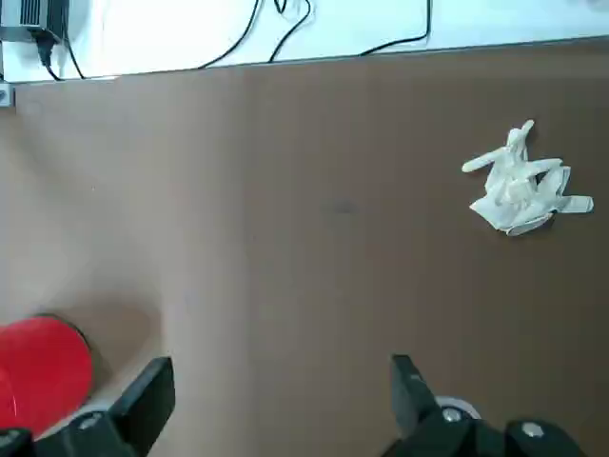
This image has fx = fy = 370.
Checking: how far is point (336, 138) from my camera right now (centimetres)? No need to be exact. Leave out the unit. 63
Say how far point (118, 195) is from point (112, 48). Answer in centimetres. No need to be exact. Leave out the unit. 27
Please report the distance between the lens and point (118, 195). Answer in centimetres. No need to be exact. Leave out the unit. 64
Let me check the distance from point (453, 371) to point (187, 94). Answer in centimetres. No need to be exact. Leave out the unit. 66
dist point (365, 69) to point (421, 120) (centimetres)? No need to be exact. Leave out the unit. 13
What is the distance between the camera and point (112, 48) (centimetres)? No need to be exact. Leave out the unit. 66
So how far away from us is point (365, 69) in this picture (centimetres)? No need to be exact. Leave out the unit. 63
